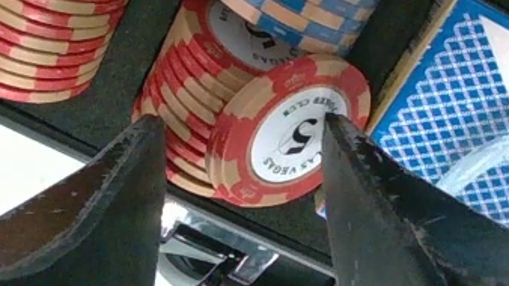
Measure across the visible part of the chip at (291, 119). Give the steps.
Actual size ≈ 3.9 cm
Edge pixels: (234, 197), (336, 59)
Size in pixels = sqrt((336 - 234)^2 + (197 - 59)^2) = 172 px
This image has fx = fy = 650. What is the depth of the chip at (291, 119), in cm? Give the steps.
Distance from the camera = focal length * actual size / size in pixels = 650 * 3.9 / 172 = 14.7 cm
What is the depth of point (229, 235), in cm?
17.5
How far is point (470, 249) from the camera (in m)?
0.073
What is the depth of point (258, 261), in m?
0.179
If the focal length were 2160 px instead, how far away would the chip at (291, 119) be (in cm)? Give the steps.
Distance from the camera = focal length * actual size / size in pixels = 2160 * 3.9 / 172 = 49.0 cm
